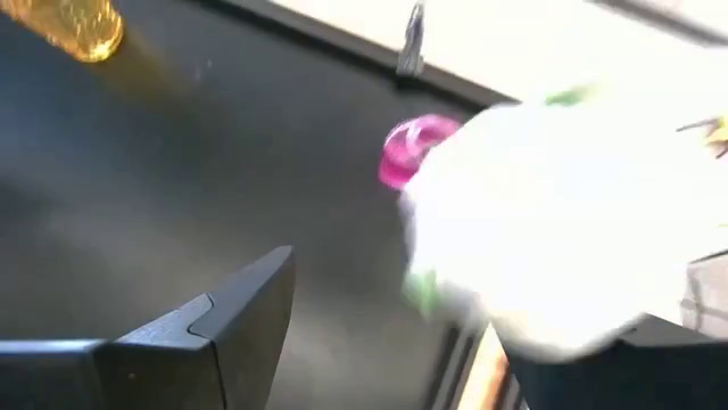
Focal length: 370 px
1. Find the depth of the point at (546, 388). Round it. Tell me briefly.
Approximately 8 cm.
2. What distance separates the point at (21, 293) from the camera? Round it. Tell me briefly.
34 cm.
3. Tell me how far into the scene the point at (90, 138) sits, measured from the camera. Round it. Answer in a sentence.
That's 37 cm.
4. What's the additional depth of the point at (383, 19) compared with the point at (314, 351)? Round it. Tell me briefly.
5 cm more distance.
